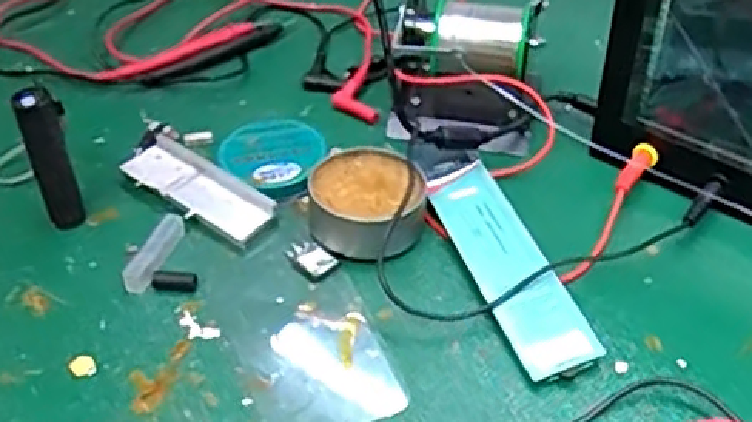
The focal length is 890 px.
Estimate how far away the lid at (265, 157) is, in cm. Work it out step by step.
Opposite edges: (216, 153), (326, 153)
True size ≈ 6.7 cm
Size in the image = 326 - 216 = 110 px
Distance = focal length · true size / size in the image = 890 · 6.7 / 110 = 54.2 cm
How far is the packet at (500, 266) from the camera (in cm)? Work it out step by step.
Opposite edges: (449, 174), (571, 370)
True size ≈ 12.2 cm
Size in the image = √((571 - 449)² + (370 - 174)²) = 231 px
Distance = focal length · true size / size in the image = 890 · 12.2 / 231 = 47.0 cm
